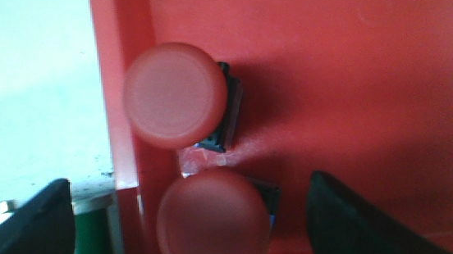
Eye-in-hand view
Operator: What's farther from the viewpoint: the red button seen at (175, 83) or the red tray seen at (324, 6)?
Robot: The red tray
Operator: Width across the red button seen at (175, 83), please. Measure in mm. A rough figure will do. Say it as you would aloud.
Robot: Thirty-seven millimetres
